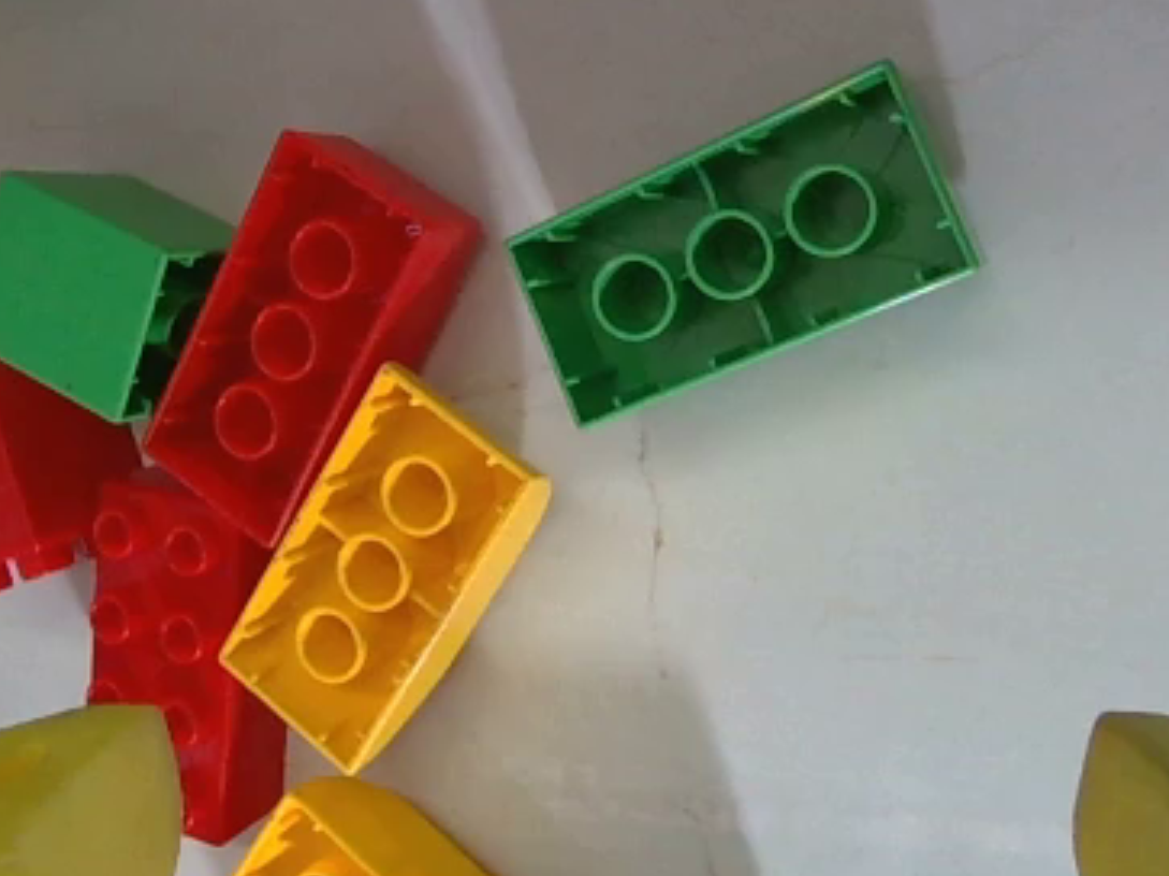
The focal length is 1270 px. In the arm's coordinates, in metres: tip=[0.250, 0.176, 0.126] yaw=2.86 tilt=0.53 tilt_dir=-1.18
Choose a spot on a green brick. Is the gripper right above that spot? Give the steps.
Green brick: at (816, 220)
Spot straight below the gripper: (872, 493)
Offset right in the picture ≈ -0.006 m
Offset up in the picture ≈ 0.042 m
Picture right, in the arm's axes = (cos(yaw), sin(yaw)) = (cos(2.86), sin(2.86)) = (-0.961, 0.278)
Picture up, in the arm's axes = (-sin(yaw), cos(yaw)) = (-0.278, -0.961)
Move = offset right · picture right + offset up · picture up = -0.006 · (-0.961, 0.278) + 0.042 · (-0.278, -0.961) = (-0.006, -0.042) m
Goal = tip + move = (0.250, 0.176) + (-0.006, -0.042) = (0.244, 0.134) m
Distance to move = √((-0.006)² + (-0.042)²) = 0.042 m
Lined up (within 0.02 m)? 0.042 ≥ 0.02, so no
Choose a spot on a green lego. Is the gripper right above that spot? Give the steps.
Green lego: at (91, 278)
Spot straight below the gripper: (872, 493)
Offset right in the picture ≈ -0.126 m
Offset up in the picture ≈ 0.032 m
Picture right, in the arm's axes = (cos(yaw), sin(yaw)) = (cos(2.86), sin(2.86)) = (-0.961, 0.278)
Picture up, in the arm's axes = (-sin(yaw), cos(yaw)) = (-0.278, -0.961)
Move = offset right · picture right + offset up · picture up = -0.126 · (-0.961, 0.278) + 0.032 · (-0.278, -0.961) = (0.112, -0.066) m
Goal = tip + move = (0.250, 0.176) + (0.112, -0.066) = (0.362, 0.110) m
Distance to move = √(0.112² + (-0.066)²) = 0.130 m
Lined up (within 0.02 m)? 0.130 ≥ 0.02, so no
